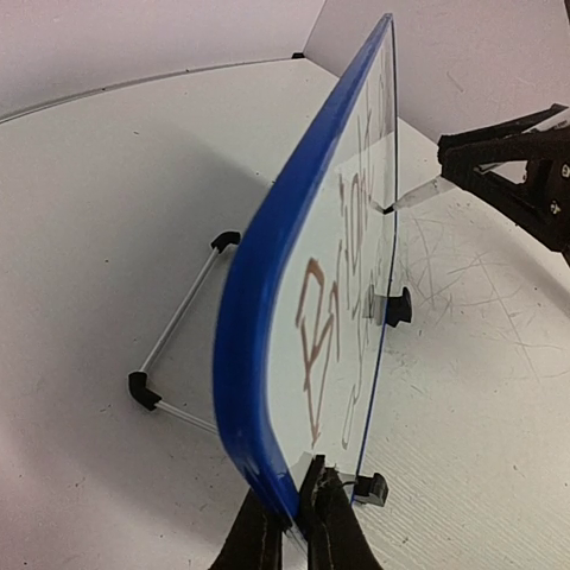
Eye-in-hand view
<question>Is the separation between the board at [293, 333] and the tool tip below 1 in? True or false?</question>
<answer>false</answer>
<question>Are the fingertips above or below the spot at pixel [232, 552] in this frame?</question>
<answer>above</answer>
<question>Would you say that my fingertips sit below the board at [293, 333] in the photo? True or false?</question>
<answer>true</answer>
